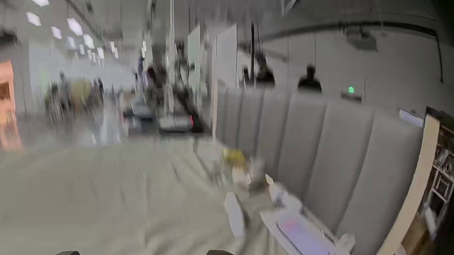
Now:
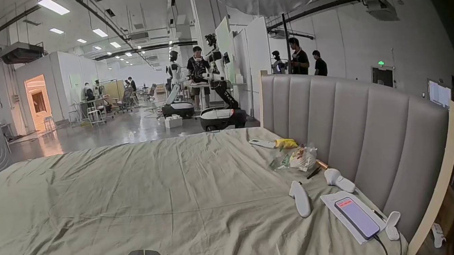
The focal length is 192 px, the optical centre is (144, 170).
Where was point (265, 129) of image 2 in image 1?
[215, 140]
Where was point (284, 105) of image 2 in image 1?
[237, 117]
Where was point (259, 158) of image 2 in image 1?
[200, 169]
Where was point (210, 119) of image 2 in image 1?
[167, 126]
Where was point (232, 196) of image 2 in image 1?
[159, 207]
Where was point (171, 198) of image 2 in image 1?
[95, 204]
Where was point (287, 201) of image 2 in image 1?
[221, 218]
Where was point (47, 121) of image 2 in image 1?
[9, 112]
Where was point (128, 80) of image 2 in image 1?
[95, 79]
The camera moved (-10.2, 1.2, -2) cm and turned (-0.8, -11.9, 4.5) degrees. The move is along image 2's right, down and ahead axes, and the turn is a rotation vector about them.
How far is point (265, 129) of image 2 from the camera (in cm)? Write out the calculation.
In image 1: (215, 140)
Lens distortion: too large to triangulate
Depth: about 103.6 cm
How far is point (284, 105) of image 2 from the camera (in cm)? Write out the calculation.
In image 1: (237, 117)
Lens distortion: too large to triangulate
Depth: about 78.8 cm
